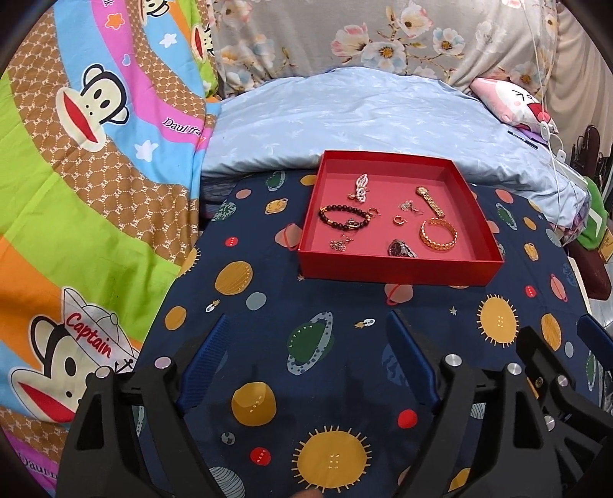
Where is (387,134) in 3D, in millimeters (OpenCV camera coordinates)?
(177, -252, 454)

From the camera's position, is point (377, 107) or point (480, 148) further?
point (377, 107)

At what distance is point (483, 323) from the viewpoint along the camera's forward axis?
0.206 metres

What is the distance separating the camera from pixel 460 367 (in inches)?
2.31

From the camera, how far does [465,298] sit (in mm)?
230

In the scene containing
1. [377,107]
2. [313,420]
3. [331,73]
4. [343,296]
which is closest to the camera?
[313,420]

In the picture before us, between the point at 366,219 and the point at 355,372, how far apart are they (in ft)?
0.689

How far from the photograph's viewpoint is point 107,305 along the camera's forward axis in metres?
0.236

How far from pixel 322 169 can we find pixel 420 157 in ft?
0.591

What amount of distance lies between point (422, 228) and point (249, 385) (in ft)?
0.952

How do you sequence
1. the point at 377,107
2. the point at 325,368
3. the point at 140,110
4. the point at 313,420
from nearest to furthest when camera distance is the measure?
the point at 313,420, the point at 325,368, the point at 140,110, the point at 377,107

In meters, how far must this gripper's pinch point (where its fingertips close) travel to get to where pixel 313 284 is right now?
0.143

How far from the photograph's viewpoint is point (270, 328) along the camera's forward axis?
9.51 inches

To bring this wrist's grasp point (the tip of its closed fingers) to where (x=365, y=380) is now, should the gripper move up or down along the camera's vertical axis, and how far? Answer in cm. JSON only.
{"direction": "down", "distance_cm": 9.0}

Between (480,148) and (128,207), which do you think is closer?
(128,207)

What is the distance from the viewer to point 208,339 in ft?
0.272

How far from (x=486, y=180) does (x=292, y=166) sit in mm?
420

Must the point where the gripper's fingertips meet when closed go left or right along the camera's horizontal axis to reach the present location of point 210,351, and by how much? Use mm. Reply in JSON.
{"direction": "left", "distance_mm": 38}

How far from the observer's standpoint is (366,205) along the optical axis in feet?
1.167

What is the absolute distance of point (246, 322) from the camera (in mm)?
248

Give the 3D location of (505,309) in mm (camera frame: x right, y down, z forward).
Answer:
(249, 75, 209)

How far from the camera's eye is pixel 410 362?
77mm

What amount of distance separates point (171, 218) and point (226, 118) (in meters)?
0.432

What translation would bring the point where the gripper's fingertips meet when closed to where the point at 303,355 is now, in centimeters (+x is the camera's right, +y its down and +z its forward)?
(-0.3, 7.1, 8.7)

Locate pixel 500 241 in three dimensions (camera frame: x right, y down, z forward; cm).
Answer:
(30.6, -1.3, 27.8)

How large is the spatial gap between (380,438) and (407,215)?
29.8 cm

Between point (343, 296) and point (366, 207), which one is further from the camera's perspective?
point (366, 207)
